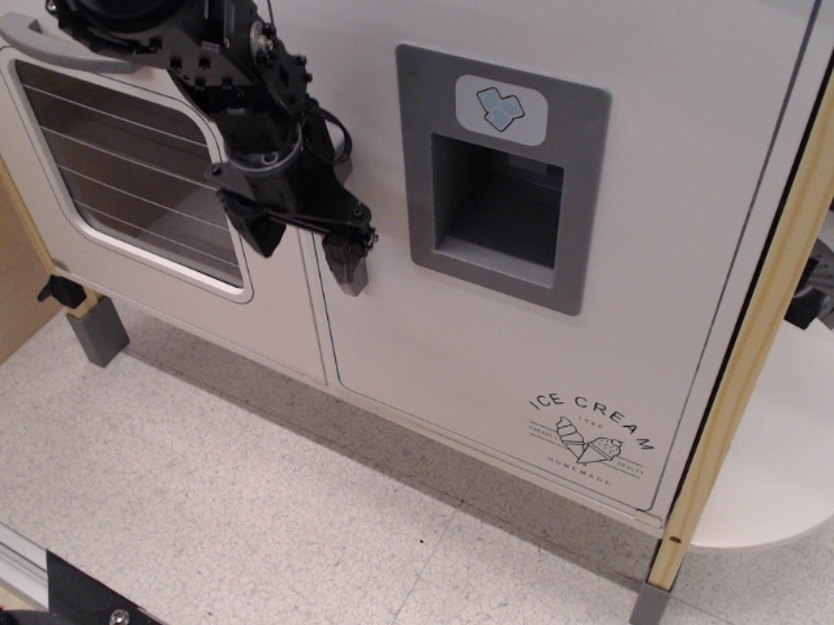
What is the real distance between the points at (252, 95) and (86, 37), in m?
0.093
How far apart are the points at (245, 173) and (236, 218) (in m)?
0.072
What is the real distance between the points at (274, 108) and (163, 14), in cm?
11.1
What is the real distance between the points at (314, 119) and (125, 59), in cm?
12.0
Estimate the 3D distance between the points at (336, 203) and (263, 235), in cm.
7.5
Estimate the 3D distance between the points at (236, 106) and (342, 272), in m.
0.129
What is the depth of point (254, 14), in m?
0.326
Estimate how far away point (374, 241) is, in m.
0.446
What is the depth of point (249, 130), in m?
0.374
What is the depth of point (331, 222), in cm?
42.6
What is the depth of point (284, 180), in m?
0.403
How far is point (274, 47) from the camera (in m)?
0.336
